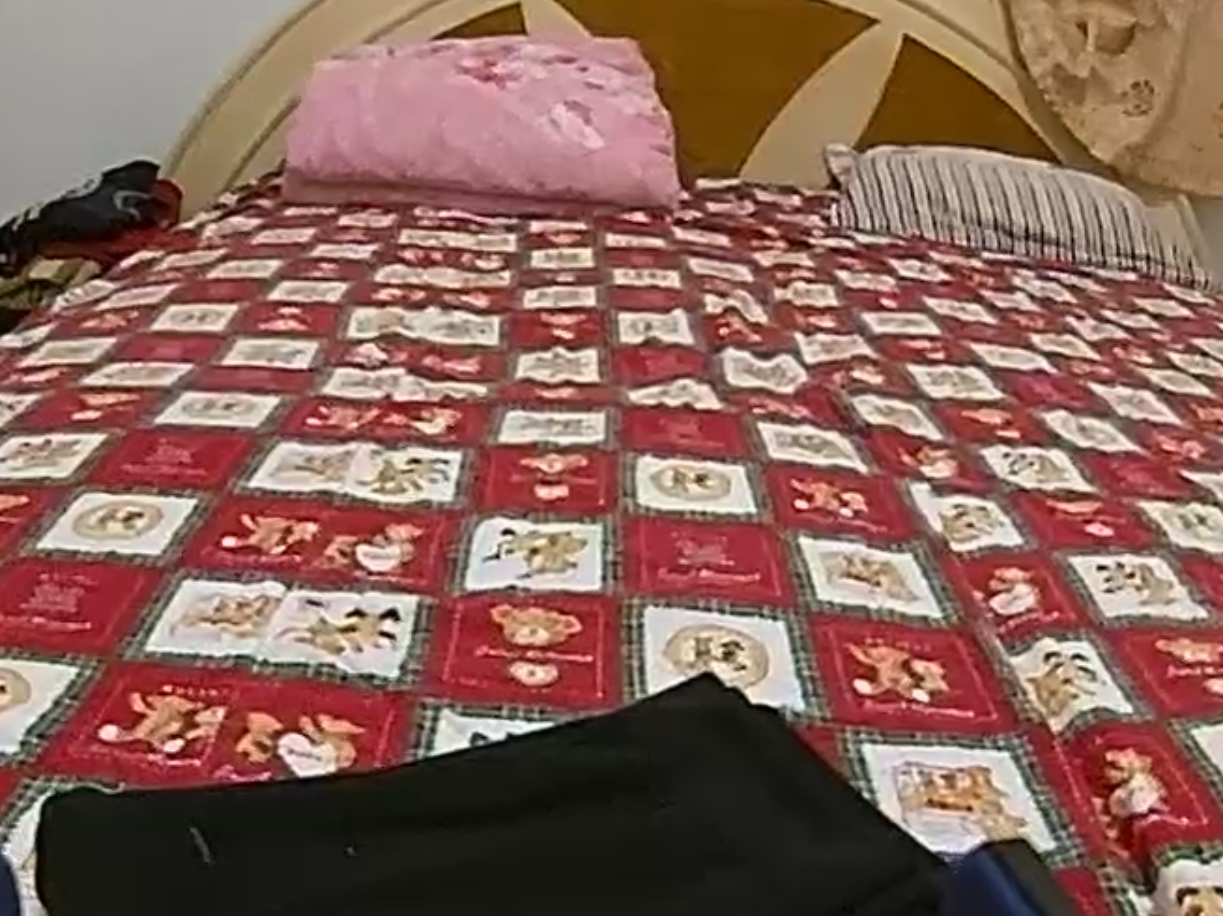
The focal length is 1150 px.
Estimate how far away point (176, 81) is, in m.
1.95
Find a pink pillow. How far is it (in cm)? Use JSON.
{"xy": [533, 124], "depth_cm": 154.1}
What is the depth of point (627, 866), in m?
0.37
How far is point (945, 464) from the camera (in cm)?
77.3
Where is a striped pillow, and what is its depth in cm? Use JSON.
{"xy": [898, 191], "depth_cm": 158.3}
